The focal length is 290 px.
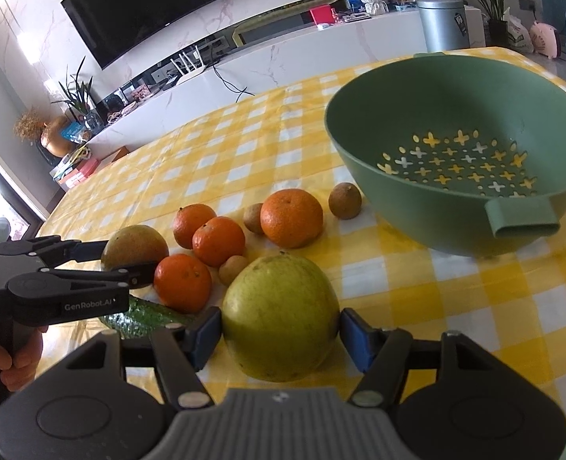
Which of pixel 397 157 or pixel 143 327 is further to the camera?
pixel 397 157

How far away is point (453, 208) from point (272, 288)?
0.086 meters

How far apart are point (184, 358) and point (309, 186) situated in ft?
0.731

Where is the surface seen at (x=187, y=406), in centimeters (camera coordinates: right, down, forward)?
(-2.0, 3.7, 5.2)

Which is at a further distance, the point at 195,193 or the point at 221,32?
the point at 221,32

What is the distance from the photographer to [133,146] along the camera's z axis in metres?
1.884

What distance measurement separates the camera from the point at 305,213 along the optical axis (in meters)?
0.213

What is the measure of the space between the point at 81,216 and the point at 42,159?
8.258ft

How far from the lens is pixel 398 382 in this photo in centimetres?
6.3

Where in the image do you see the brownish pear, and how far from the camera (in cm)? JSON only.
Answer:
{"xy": [134, 243], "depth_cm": 23.7}

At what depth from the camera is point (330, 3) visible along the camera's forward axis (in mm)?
1379

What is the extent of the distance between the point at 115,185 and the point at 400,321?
543 mm

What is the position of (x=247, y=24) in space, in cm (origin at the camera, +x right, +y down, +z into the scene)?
(-22.1, -129.0, 151.5)

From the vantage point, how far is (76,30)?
1286 millimetres

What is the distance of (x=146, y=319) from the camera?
18.8cm

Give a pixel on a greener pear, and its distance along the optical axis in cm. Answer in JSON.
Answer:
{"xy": [280, 318], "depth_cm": 11.6}

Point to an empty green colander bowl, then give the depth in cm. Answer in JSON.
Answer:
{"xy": [464, 108], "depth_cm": 22.2}

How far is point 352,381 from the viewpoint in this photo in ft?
0.489

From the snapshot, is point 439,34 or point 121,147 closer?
point 439,34

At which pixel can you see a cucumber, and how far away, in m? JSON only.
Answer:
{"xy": [144, 318], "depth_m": 0.190}

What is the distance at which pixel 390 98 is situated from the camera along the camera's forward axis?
0.231m
